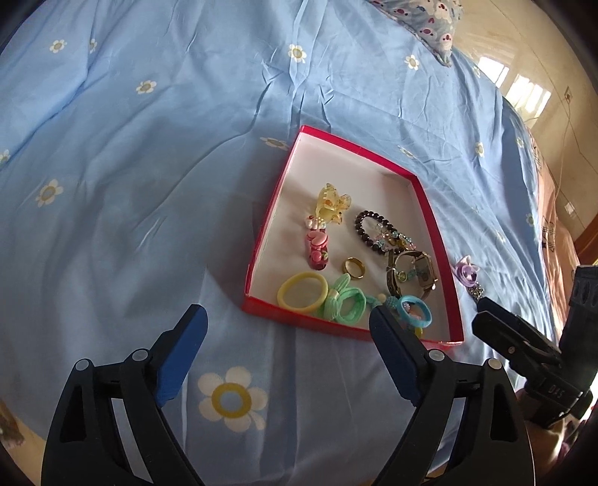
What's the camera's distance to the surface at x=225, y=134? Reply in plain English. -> The depth of the surface at x=225, y=134 is 30.0 centimetres.
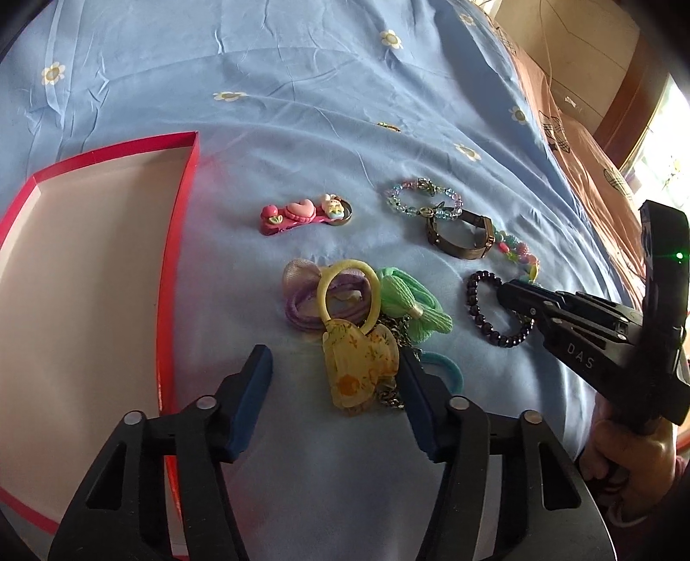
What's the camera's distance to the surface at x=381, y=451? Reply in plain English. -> The depth of the surface at x=381, y=451 is 10.4 centimetres.
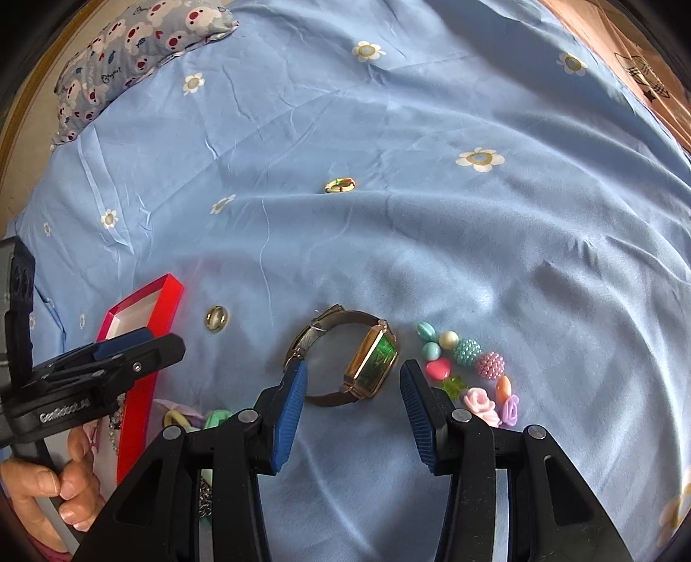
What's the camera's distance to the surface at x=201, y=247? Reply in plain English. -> The depth of the surface at x=201, y=247 is 28.6 centimetres.
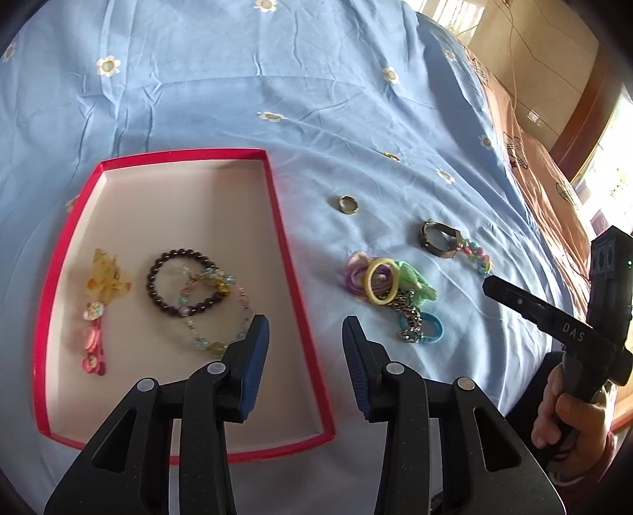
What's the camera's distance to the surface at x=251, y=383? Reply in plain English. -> The depth of the surface at x=251, y=383 is 7.6 centimetres.
